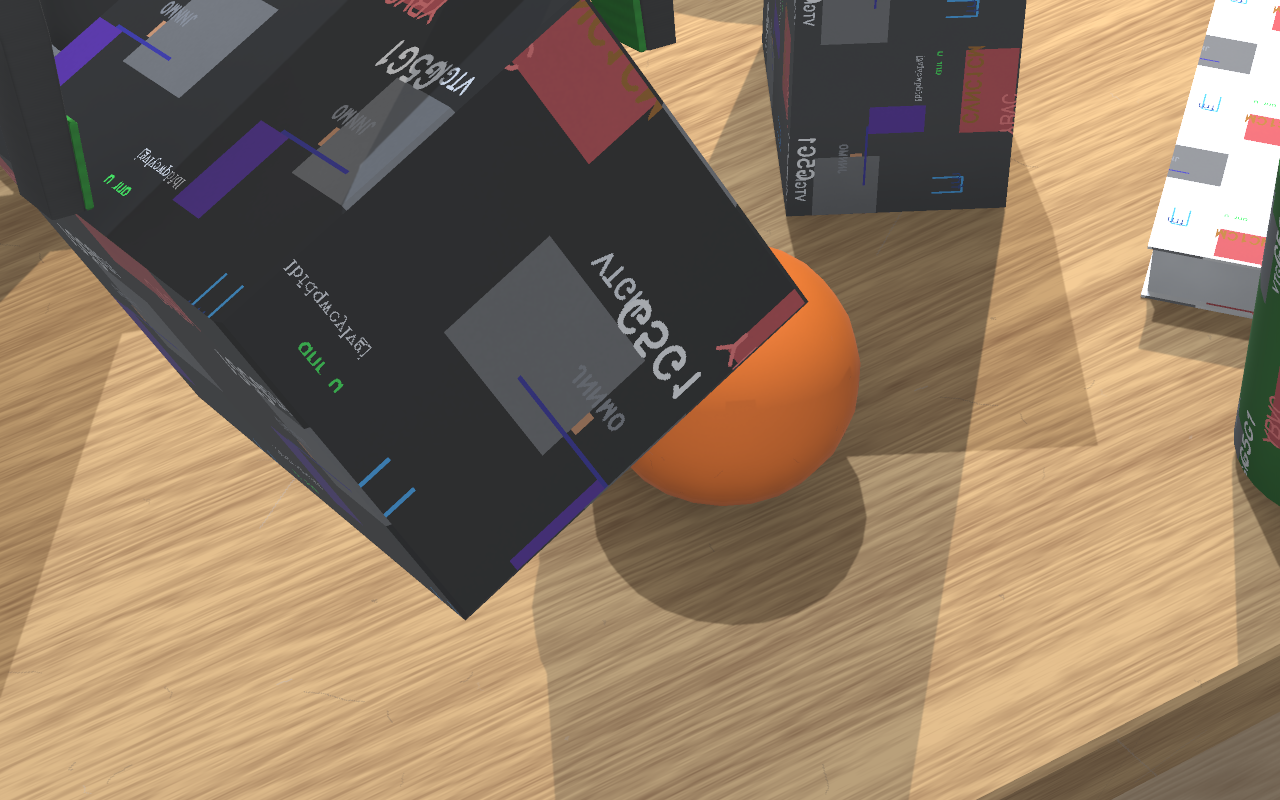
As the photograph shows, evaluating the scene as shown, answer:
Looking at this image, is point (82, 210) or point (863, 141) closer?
point (82, 210)

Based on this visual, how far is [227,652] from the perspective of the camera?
1.028 m

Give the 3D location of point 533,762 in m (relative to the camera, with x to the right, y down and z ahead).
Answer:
(-0.028, 0.094, 1.003)

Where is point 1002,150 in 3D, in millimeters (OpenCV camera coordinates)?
(106, -73, 1135)

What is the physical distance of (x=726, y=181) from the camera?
1160mm

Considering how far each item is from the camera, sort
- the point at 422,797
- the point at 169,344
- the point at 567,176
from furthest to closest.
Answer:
the point at 422,797 > the point at 169,344 > the point at 567,176

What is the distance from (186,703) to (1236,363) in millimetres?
317

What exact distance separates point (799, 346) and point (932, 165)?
0.132 meters

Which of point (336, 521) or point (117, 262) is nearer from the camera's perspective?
point (117, 262)

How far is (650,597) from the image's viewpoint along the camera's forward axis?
1.043 m

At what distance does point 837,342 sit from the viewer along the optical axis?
1.035m

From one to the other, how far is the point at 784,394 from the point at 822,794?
0.107 metres

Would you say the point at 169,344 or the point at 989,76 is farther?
the point at 989,76

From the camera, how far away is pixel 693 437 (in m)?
1.024

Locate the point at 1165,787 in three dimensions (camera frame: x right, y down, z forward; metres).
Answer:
(0.242, 0.179, 1.784)

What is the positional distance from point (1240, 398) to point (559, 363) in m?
0.506

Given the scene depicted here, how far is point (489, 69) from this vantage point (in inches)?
22.62

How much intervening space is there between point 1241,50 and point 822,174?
139mm

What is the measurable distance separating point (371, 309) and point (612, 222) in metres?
0.041

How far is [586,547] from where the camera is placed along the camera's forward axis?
1056 mm

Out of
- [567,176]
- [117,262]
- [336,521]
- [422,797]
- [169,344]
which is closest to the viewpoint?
[567,176]

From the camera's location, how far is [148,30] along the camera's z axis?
0.655m

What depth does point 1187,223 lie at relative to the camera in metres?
1.118
